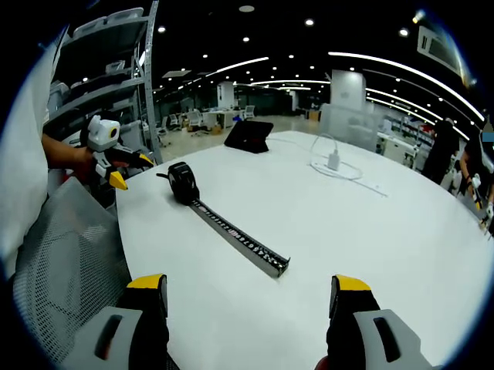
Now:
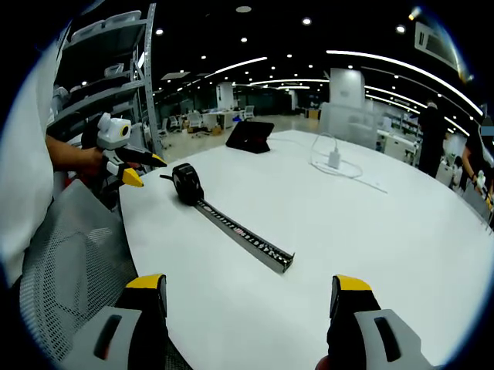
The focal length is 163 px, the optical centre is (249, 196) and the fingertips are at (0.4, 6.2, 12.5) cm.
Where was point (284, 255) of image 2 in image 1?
[279, 259]
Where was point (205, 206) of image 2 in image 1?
[200, 207]
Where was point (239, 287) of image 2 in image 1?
[232, 291]
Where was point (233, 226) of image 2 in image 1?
[228, 227]
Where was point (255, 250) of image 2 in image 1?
[249, 253]
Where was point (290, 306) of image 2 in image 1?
[285, 311]
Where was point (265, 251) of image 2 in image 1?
[259, 255]
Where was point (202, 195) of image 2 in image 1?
[198, 195]
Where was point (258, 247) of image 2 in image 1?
[252, 250]
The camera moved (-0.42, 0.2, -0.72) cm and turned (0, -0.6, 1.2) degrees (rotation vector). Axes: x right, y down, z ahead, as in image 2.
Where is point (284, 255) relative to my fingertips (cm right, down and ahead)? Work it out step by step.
In image 1: (279, 259)
Lens distortion: small
Without the rotation = (279, 259) rotated by (0, 0.6, -1.2) degrees = (282, 258)
Parallax in y = 258 - 255 = 3 px, too small to triangulate
Estimated depth ≈ 21.6 cm
Right of the camera ≈ 5.0 cm
Down from the camera ≈ 8.4 cm
From the fingertips = (right, down, depth) - fingertips = (5.0, 8.4, 21.6) - (0.4, 6.2, 12.5) = (4.6, 2.2, 9.1) cm
Between the fingers? no
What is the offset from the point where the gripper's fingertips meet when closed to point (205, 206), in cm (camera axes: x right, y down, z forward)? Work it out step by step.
In image 1: (200, 207)
Lens distortion: small
Without the rotation = (200, 207) rotated by (0, 0.6, -1.2) degrees = (202, 208)
Parallax in x = 202 - 205 = -3 px, too small to triangulate
Estimated depth ≈ 33.3 cm
Right of the camera ≈ -9.1 cm
Down from the camera ≈ 2.2 cm
From the fingertips = (right, down, depth) - fingertips = (-9.1, 2.2, 33.3) - (0.4, 6.2, 12.5) = (-9.5, -4.0, 20.8) cm
Between the fingers? no
